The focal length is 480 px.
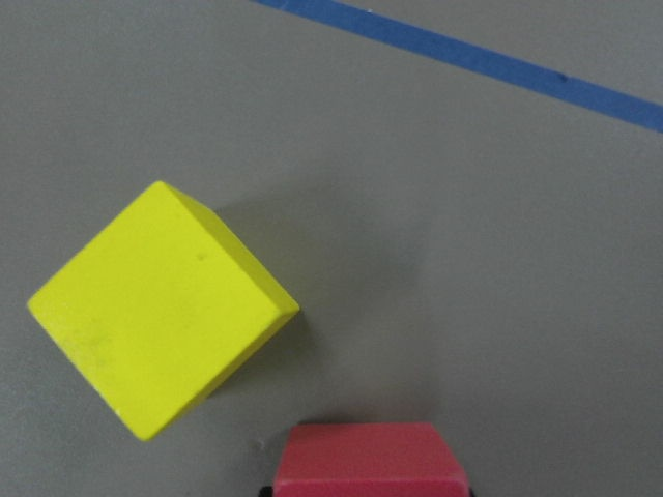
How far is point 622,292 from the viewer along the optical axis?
0.172 metres

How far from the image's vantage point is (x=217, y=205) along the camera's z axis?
7.10 inches

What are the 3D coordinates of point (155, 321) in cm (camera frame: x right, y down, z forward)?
(-4.6, 1.9, 12.5)

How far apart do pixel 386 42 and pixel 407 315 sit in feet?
0.338

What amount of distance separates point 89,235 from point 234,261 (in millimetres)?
86

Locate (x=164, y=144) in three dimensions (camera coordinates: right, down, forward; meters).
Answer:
(-0.064, -0.040, 0.183)

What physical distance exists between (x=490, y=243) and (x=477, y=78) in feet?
0.206

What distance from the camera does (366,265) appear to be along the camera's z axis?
6.95 inches

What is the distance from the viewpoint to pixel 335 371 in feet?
0.569

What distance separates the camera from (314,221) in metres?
0.179

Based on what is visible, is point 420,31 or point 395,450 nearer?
point 395,450

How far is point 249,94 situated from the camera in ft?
0.602

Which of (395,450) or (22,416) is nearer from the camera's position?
(395,450)

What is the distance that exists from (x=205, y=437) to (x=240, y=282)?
0.259 feet

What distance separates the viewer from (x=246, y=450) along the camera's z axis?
17.2 centimetres

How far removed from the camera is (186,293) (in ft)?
0.413

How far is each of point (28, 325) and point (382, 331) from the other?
0.434ft

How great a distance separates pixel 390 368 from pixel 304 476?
0.058 m

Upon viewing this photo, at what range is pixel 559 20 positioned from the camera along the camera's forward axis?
0.593ft

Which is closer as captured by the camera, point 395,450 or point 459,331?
point 395,450

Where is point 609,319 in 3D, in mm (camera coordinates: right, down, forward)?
(99, 25, 171)
